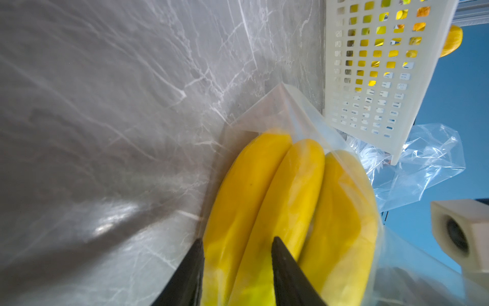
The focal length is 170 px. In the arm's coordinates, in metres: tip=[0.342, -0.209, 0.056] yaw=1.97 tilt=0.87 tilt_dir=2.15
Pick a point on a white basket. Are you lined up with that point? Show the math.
White basket: pixel (372, 103)
Going straight down, the gripper lands at: (237, 245)
Offset right in the picture ≈ 0.219 m
Offset up in the picture ≈ 0.058 m
Picture right, in the arm's axes = (cos(yaw), sin(yaw)) = (cos(1.97), sin(1.97)) = (-0.389, 0.921)
Picture up, in the arm's axes = (-sin(yaw), cos(yaw)) = (-0.921, -0.389)
Move = offset right × picture right + offset up × picture up = 0.219 × (-0.389, 0.921) + 0.058 × (-0.921, -0.389) = (-0.139, 0.179) m
New position = tip + move = (0.342, -0.209) + (-0.139, 0.179) = (0.203, -0.030) m
Length of the move = √((-0.139)² + 0.179²) = 0.227 m
Lined up (within 0.02 m)? 0.227 ≥ 0.02, so no
